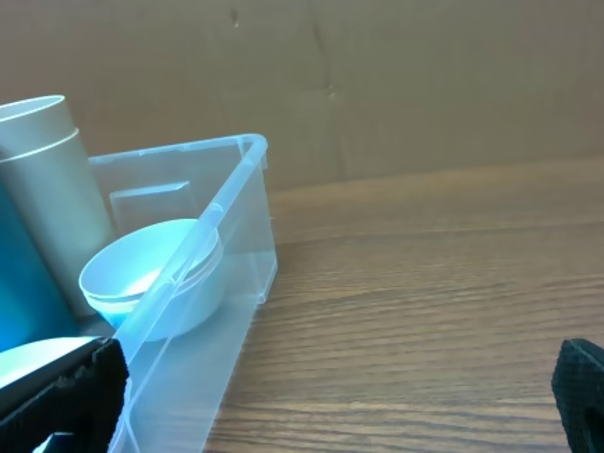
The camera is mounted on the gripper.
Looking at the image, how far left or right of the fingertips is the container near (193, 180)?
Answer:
14.6 centimeters left.
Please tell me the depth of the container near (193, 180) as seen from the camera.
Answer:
Roughly 46.3 centimeters.
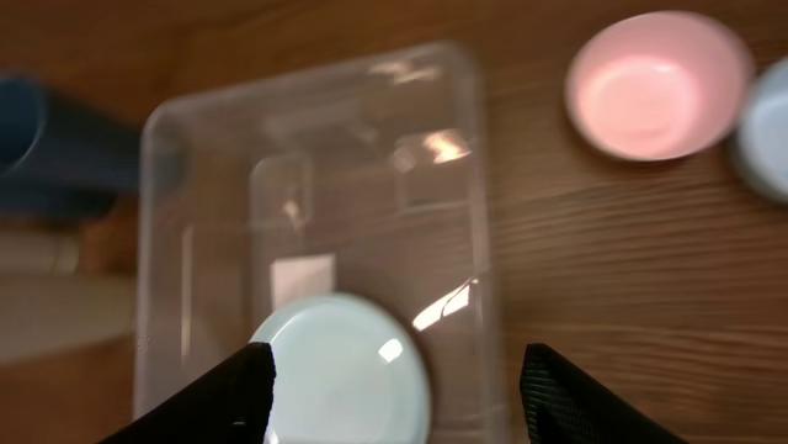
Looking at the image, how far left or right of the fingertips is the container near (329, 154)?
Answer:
6.8 centimeters left.
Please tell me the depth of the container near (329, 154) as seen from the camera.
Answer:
Roughly 43.2 centimeters.
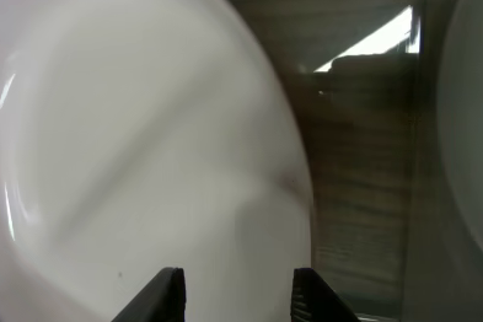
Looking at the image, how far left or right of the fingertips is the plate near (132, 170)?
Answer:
4.6 centimeters left.
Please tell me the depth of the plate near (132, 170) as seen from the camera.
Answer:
Roughly 18.3 centimeters.
